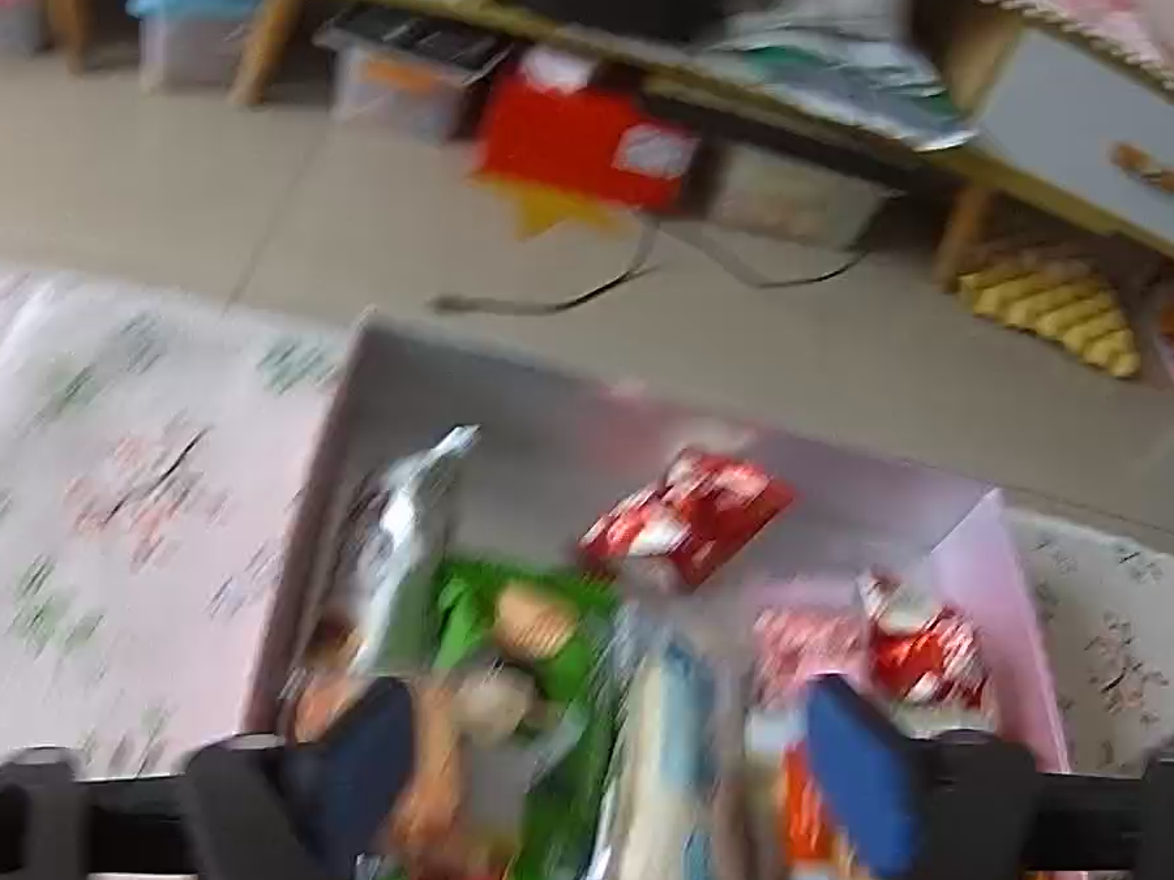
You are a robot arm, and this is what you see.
Q1. length the red box located at (586, 138) please
(in metres) Round it. Reply in plain English.
A1. The object referred to as the red box located at (586, 138) is roughly 0.23 m long.

